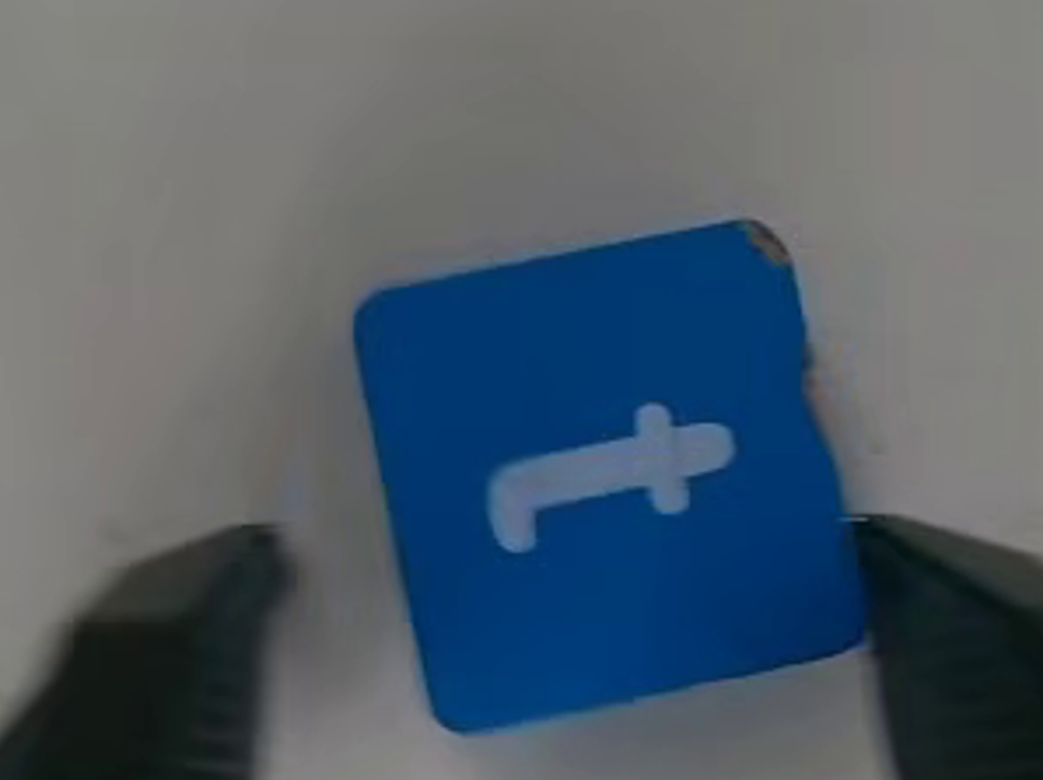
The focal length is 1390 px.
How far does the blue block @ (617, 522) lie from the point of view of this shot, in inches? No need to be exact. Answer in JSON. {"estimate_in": 4}
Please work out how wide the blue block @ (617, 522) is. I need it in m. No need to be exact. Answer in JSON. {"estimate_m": 0.03}
